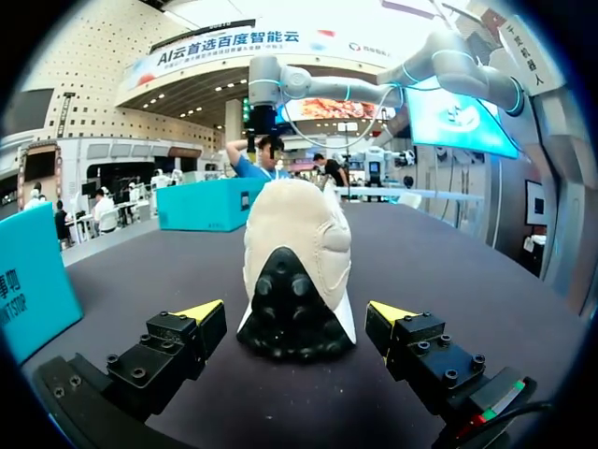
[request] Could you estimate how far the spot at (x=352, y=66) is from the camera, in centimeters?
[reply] Approximately 408.4 centimeters.
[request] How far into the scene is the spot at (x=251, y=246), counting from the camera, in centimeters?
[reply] I'd estimate 11.8 centimeters.
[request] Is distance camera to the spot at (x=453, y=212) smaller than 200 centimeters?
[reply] Nope
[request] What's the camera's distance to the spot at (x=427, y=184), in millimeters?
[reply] 4030 millimeters from the camera.
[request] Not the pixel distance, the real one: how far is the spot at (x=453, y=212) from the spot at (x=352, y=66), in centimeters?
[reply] About 470.3 centimeters apart.
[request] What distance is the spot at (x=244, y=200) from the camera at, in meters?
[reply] Approximately 0.573 meters.
